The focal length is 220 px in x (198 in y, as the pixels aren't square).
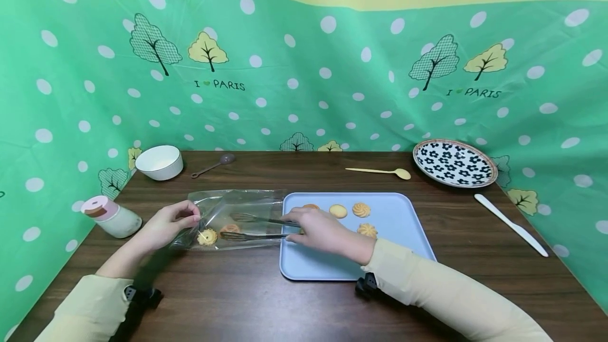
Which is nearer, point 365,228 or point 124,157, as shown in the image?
point 365,228

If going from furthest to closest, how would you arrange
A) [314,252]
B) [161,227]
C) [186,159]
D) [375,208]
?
[186,159]
[375,208]
[314,252]
[161,227]

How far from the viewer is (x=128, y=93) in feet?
1.768

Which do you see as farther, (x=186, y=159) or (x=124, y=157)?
(x=186, y=159)

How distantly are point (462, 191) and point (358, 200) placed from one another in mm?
276

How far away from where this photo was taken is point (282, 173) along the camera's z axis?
0.621 meters

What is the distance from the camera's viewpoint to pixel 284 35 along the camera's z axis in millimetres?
428

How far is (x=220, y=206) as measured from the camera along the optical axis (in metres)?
0.514

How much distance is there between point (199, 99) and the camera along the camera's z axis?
546mm

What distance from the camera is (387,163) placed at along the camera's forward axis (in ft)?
2.133

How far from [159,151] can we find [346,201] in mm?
507

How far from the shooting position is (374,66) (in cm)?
43.7

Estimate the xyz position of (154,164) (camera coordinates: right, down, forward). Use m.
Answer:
(-0.371, -0.022, 0.582)

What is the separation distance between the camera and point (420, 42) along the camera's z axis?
1.460ft

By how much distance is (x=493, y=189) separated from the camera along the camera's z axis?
57.2cm

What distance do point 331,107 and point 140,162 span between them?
0.525 m

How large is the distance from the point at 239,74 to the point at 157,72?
0.608ft

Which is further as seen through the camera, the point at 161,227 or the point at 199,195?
the point at 199,195

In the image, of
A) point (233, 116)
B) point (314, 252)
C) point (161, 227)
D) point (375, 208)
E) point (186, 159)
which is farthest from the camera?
point (186, 159)

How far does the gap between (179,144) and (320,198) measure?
475 mm

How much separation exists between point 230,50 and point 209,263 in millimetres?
481

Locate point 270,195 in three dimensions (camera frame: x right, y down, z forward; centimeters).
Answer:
(-6.1, 6.3, 53.6)

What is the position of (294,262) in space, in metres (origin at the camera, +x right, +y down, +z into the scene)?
(-0.003, 0.199, 0.437)
